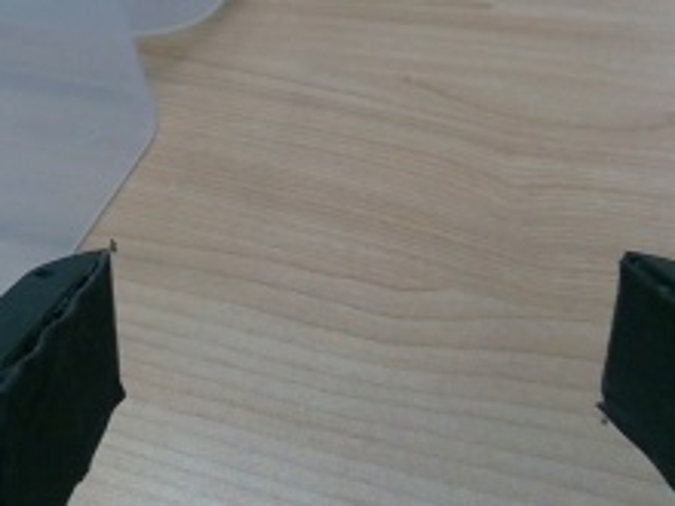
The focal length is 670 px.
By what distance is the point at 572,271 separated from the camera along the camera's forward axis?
201mm

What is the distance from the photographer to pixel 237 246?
21.4 cm

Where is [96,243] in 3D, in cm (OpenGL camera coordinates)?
(-8.0, 0.3, -21.8)

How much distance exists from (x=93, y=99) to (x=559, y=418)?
0.556ft

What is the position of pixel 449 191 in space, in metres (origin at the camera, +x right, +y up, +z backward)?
(0.037, 0.021, -0.224)

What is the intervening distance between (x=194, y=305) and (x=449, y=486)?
0.09 m

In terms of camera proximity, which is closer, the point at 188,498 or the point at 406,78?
the point at 188,498

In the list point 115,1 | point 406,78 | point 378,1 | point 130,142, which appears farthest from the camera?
point 378,1

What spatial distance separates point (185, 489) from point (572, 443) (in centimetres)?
9.7

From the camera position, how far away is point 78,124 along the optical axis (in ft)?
0.69

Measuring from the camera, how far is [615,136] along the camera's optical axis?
236mm

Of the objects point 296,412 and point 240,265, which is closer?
point 296,412

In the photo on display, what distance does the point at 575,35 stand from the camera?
275 mm

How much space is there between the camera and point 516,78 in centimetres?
25.9

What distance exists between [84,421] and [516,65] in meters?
0.23

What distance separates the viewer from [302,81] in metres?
0.27

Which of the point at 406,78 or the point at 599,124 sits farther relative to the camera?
the point at 406,78

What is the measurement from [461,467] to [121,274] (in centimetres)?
11.8

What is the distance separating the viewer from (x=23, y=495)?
0.07 meters

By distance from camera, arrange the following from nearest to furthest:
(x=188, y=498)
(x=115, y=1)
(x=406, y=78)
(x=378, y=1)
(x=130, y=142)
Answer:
(x=188, y=498) < (x=115, y=1) < (x=130, y=142) < (x=406, y=78) < (x=378, y=1)

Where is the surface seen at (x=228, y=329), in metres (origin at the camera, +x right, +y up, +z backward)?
(-0.032, -0.022, -0.194)

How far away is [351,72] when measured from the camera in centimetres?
26.8

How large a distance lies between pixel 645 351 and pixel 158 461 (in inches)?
4.94
